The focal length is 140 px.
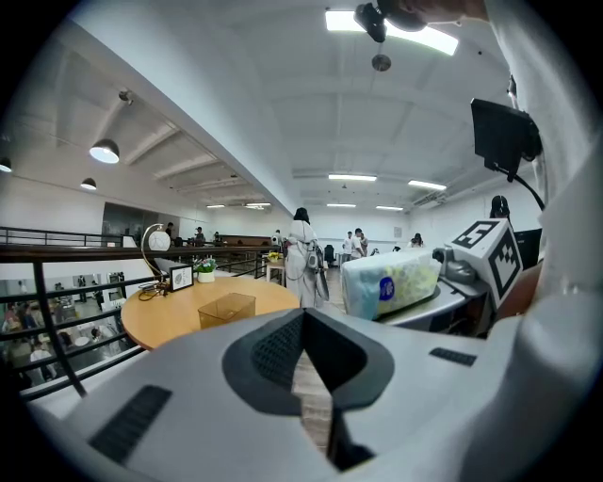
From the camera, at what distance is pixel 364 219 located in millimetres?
6052

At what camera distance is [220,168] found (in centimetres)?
401.9

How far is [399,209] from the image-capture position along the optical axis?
18.906 feet

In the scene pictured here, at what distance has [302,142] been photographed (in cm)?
325.8

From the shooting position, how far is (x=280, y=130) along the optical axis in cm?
283.5

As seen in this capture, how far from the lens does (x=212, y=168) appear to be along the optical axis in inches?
156.32

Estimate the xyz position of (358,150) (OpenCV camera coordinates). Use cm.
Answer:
(152.9, -248.9, 332.3)

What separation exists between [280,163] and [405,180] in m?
4.443

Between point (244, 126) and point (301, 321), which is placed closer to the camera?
point (301, 321)

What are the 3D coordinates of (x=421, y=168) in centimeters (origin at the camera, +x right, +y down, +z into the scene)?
(384.3, -237.4, 346.9)

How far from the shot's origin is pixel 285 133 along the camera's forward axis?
115.36 inches

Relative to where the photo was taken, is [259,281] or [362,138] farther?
[362,138]

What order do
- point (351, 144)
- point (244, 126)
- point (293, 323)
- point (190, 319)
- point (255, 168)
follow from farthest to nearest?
point (351, 144), point (255, 168), point (244, 126), point (190, 319), point (293, 323)

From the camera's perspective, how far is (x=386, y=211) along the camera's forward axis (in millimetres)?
5995

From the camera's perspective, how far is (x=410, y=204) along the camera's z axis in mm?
5480

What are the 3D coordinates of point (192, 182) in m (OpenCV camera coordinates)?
(-4.463, -2.432, 4.712)

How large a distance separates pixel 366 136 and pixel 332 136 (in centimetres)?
83.1

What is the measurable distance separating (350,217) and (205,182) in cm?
625.4

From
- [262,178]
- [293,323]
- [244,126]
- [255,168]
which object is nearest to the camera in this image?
[293,323]

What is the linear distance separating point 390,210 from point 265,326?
24.271 feet

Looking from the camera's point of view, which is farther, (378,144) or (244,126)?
(378,144)

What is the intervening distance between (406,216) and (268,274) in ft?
22.510

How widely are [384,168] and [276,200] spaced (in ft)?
11.870
